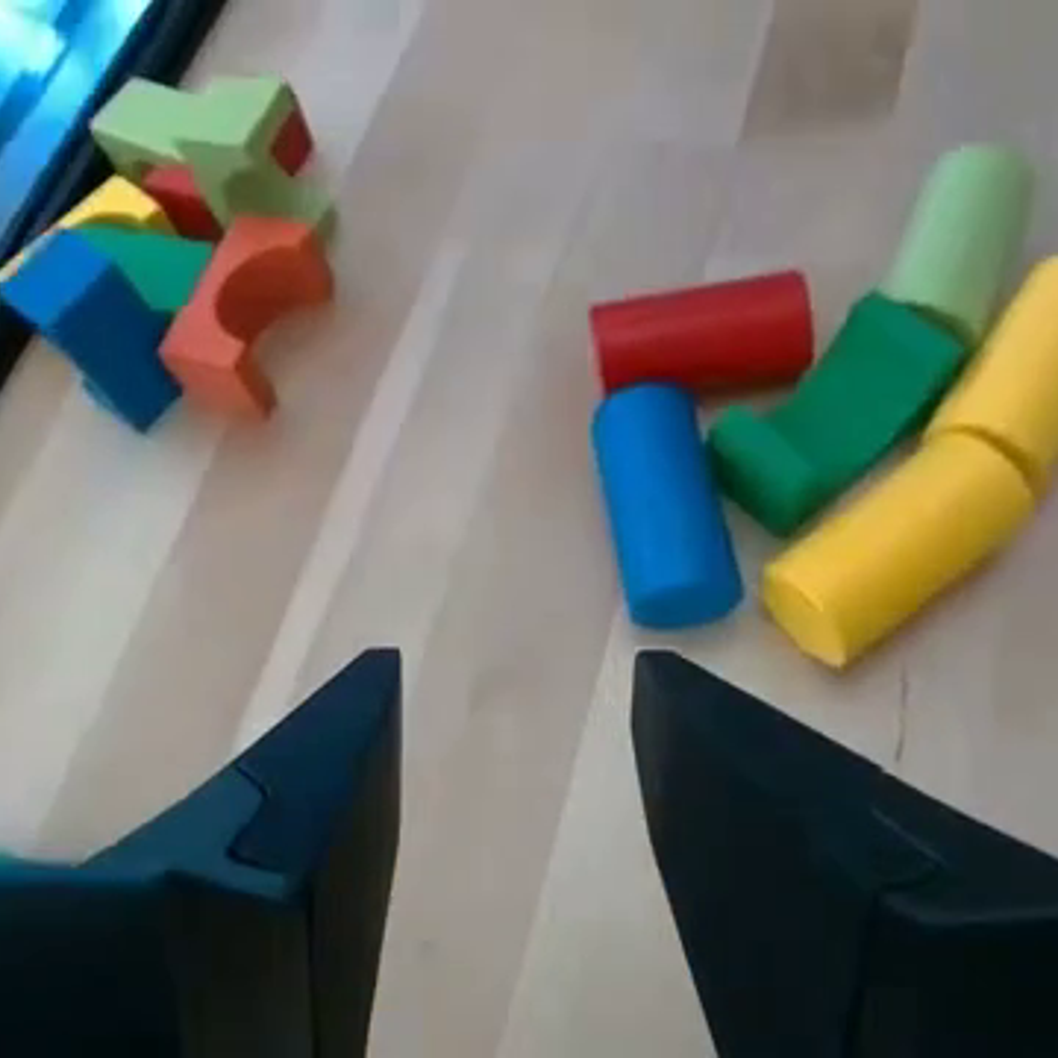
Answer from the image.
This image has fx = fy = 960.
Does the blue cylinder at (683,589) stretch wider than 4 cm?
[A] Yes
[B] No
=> [B] No
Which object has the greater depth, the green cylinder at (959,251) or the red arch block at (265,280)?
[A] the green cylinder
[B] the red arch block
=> [B] the red arch block
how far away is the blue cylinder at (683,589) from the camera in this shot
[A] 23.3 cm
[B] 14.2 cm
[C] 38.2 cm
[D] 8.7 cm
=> [A] 23.3 cm
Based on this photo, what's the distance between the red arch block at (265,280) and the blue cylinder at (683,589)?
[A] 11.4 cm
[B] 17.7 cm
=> [B] 17.7 cm
